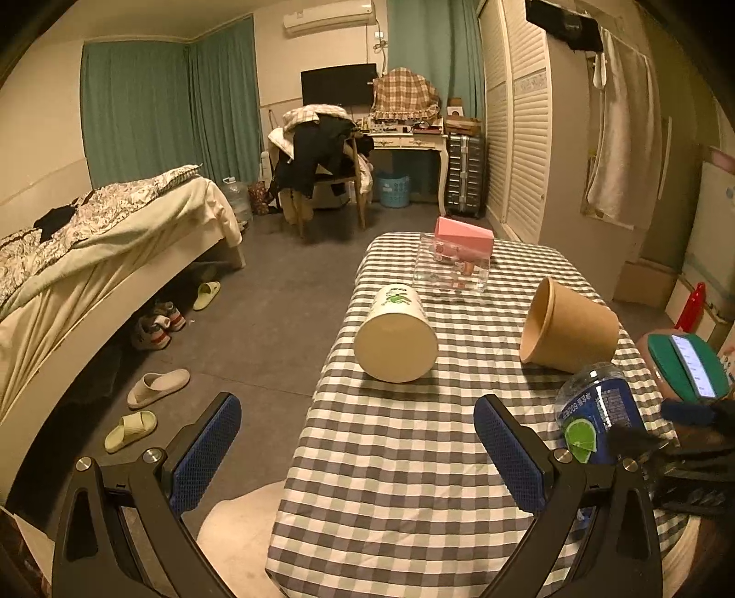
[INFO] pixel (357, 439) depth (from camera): 20.5cm.
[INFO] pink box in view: Yes.
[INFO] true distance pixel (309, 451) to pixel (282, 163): 181.4cm.
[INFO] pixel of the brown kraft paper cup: (569, 330)
